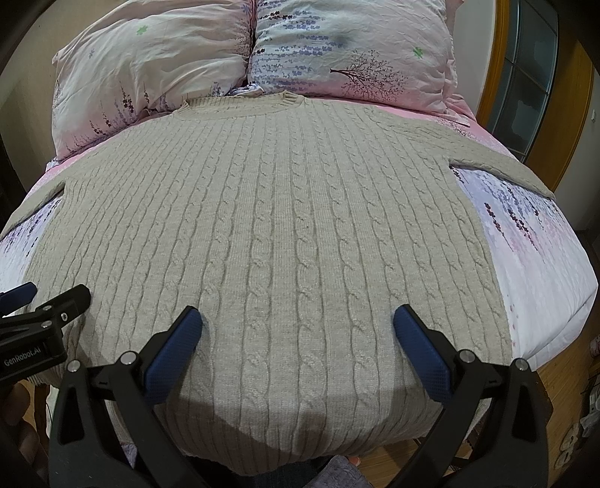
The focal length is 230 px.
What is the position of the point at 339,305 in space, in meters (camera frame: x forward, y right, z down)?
(0.112, 0.021, 0.030)

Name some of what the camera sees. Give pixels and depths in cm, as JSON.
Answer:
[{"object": "pillows", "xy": [244, 56], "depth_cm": 33.3}]

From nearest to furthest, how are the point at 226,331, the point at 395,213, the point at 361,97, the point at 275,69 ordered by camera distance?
the point at 226,331
the point at 395,213
the point at 275,69
the point at 361,97

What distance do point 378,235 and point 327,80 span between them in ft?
1.131

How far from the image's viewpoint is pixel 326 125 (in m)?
0.261

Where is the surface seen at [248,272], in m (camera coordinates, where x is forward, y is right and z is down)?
(0.125, -0.028, 0.015)

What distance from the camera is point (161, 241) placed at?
0.455 ft

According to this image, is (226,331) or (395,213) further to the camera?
(395,213)

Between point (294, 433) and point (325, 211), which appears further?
point (325, 211)

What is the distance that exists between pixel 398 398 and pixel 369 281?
6.5 centimetres

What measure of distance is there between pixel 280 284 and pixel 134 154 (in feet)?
0.919

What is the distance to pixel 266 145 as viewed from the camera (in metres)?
0.223

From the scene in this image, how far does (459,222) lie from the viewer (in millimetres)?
147

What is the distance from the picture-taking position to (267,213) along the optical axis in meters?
0.156

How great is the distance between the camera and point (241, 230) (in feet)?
0.479

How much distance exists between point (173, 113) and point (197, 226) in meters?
0.325

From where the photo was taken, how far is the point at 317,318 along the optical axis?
4.26 inches

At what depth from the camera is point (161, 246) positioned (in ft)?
0.446
